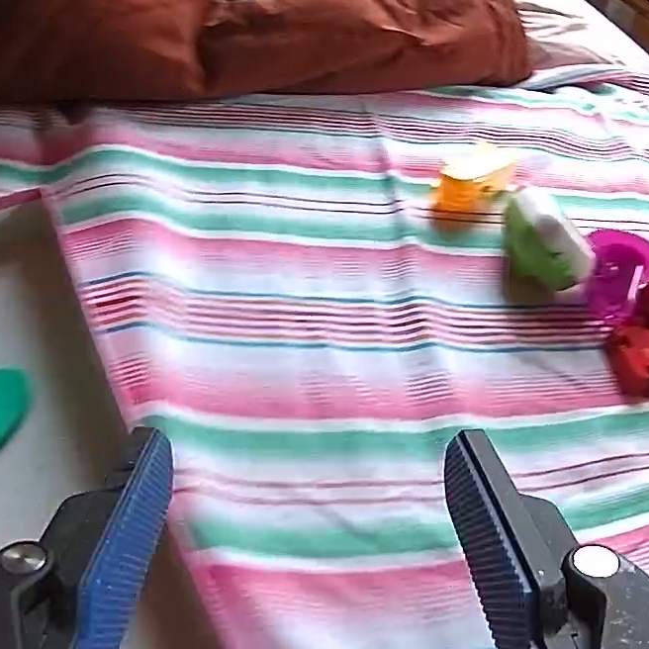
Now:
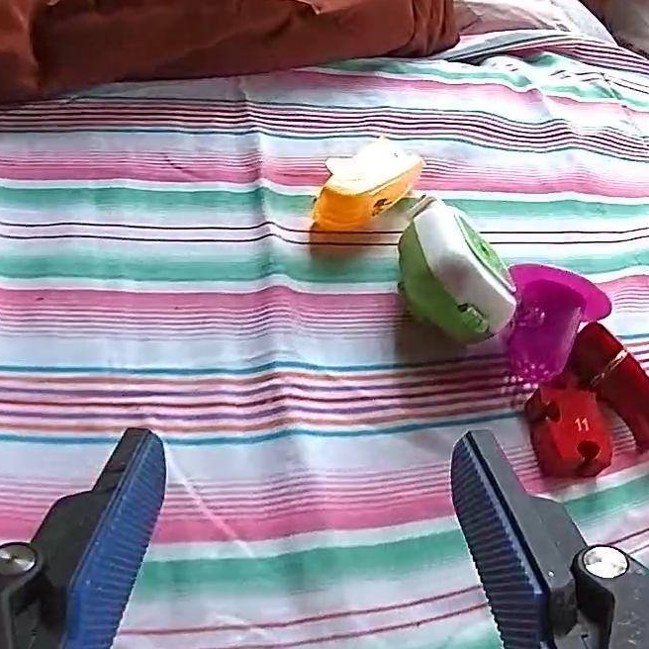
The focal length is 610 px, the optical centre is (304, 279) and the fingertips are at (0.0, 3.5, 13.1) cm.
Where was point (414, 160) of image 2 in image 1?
[510, 159]
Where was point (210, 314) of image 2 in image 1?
[359, 262]
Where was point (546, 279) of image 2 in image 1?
[617, 242]
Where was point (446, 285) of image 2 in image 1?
[542, 238]
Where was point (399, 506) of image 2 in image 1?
[514, 403]
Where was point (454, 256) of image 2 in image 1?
[547, 217]
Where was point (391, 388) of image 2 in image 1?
[502, 321]
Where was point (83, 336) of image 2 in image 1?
[261, 273]
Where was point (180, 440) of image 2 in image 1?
[344, 347]
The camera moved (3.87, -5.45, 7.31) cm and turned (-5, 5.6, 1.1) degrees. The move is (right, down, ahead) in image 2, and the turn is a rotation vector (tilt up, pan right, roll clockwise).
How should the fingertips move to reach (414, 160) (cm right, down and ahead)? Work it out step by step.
Same point in image 1: (510, 159)
Lens distortion: too large to triangulate
Depth by eye ≈ 32.4 cm
Right of the camera ≈ 5.9 cm
Down from the camera ≈ -6.5 cm
From the fingertips = (right, down, depth) - fingertips = (5.9, -6.5, 32.4) - (0.0, 3.5, 13.1) = (5.9, -10.0, 19.3) cm
Between the fingers? no
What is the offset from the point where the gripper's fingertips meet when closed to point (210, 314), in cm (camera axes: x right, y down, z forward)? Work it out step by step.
Same point in image 1: (359, 262)
Lens distortion: small
With the camera's turn undone = (359, 262) rotated by (5, -5.6, -1.1) degrees = (299, 208)
Disparity in y = 208 - 314 = -106 px
Pixels from centre = 208 - 279 = -71 px
Depth = (focal length * move down - pixels from centre * move ahead) / disparity = (610 * (-5.45) - (-71) * 7.31) / (-106) = (-3324.5 - (-519.01)) / (-106) = -2805.49 / (-106) = 26.5 cm
Right of the camera = (x - centre x) * depth / focal length = (210 - 304) * 26.5 / 610 = -4.1 cm
Down from the camera = (y - centre y) * depth / focal length = (314 - 279) * 26.5 / 610 = 1.5 cm
From the fingertips = (right, down, depth) - fingertips = (-4.1, 1.5, 26.5) - (0.0, 3.5, 13.1) = (-4.1, -2.0, 13.4) cm
Between the fingers? no
